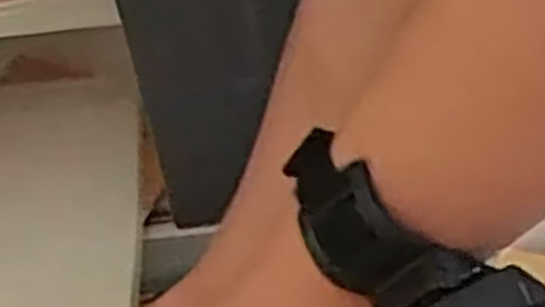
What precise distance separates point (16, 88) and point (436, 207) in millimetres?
533

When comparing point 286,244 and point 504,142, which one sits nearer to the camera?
point 504,142

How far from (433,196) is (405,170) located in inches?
0.53

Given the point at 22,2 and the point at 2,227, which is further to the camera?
the point at 2,227

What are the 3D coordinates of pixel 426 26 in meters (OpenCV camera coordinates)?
(0.049, -0.041, 0.332)

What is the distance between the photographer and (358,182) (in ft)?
1.16

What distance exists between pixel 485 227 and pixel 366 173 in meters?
0.04

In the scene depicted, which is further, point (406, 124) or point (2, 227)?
point (2, 227)

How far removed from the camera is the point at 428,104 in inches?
12.96

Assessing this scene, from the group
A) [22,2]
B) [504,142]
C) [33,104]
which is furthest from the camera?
[33,104]

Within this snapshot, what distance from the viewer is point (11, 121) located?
2.600ft

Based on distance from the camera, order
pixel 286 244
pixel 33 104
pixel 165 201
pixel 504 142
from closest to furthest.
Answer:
pixel 504 142
pixel 286 244
pixel 165 201
pixel 33 104

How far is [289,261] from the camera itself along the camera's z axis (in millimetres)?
383

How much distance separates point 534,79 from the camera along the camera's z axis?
32.0 cm

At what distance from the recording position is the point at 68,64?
0.81 m

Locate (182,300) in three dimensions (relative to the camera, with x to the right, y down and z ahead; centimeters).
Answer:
(-5.2, 8.6, 60.5)

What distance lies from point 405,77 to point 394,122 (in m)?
0.01

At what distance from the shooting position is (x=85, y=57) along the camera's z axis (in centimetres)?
79.8

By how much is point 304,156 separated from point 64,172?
406mm

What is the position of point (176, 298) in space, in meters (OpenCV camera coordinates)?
(-0.056, 0.086, 0.610)

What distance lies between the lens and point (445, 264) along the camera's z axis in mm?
351

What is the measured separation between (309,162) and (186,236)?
37.0 centimetres

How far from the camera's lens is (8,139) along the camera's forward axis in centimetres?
77.9
